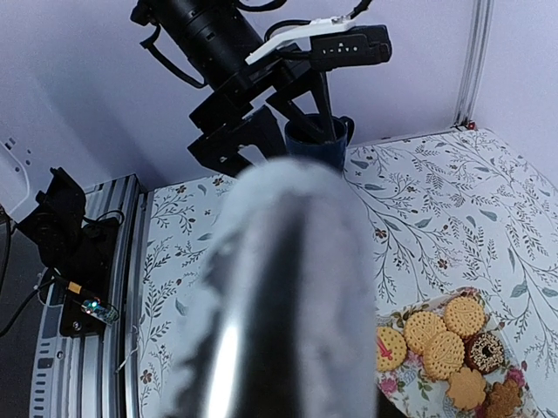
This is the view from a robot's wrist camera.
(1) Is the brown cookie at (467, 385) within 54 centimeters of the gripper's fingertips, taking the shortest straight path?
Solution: Yes
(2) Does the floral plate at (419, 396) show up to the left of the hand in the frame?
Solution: No
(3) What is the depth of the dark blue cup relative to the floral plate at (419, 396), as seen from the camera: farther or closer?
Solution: Farther
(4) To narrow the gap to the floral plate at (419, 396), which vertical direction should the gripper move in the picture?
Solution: Down
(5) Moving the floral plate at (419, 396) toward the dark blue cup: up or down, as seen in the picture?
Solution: Up
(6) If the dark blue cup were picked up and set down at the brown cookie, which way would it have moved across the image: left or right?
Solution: Right
